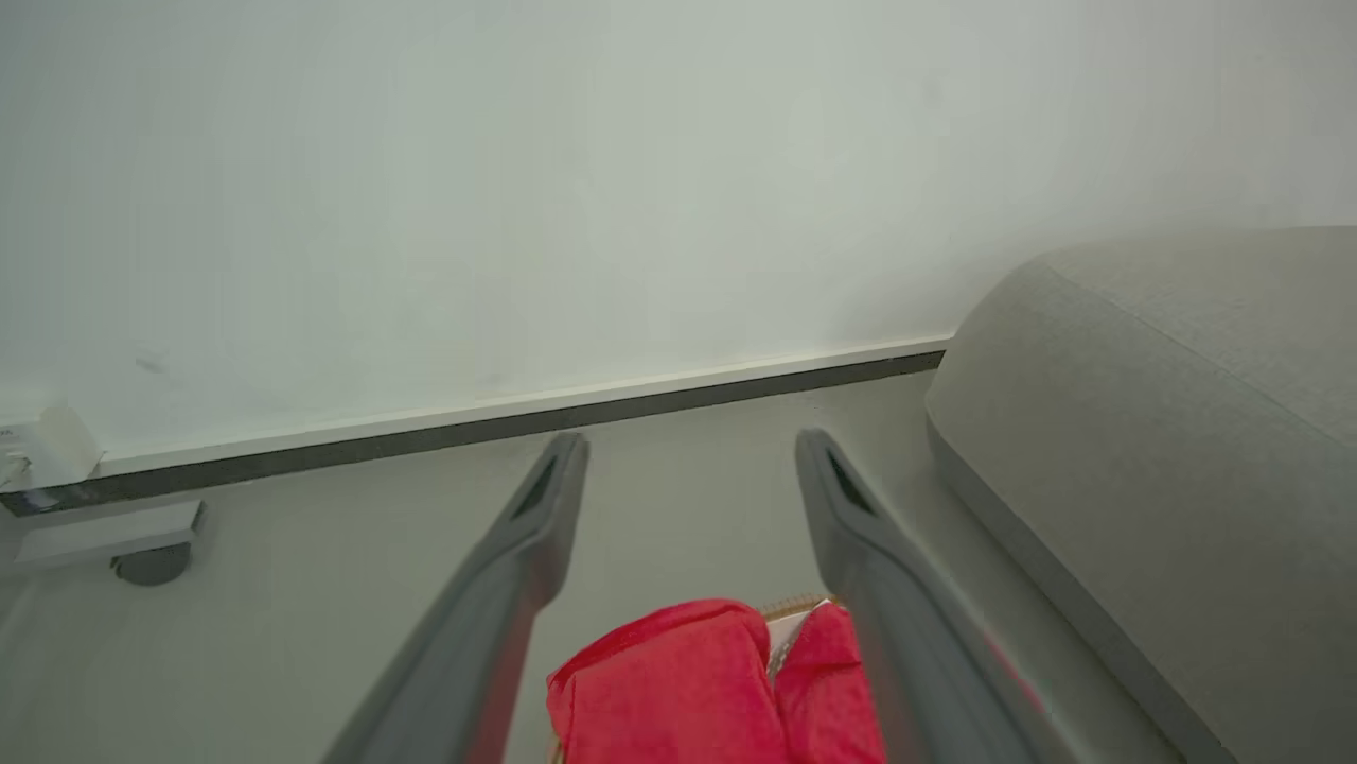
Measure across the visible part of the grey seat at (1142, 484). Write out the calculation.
True span ≈ 43.8 cm
Endpoints: (1142, 241), (1142, 706)
Span in pixels = 706 - 241 = 465 px
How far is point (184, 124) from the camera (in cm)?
41.2
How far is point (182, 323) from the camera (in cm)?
50.6
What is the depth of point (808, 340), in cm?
78.7
